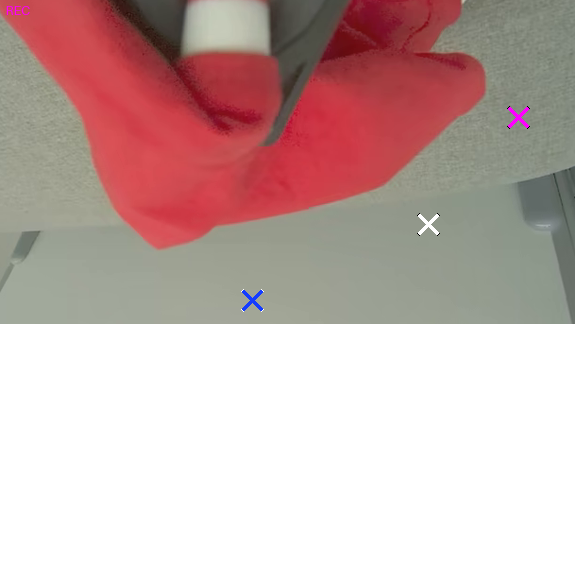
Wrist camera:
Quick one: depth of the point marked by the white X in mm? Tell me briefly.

Looks like 635 millimeters.

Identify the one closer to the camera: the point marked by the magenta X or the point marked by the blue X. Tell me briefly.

The point marked by the magenta X is closer to the camera.

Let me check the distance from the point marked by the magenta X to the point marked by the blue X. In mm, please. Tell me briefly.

About 466 millimeters, straight-line.

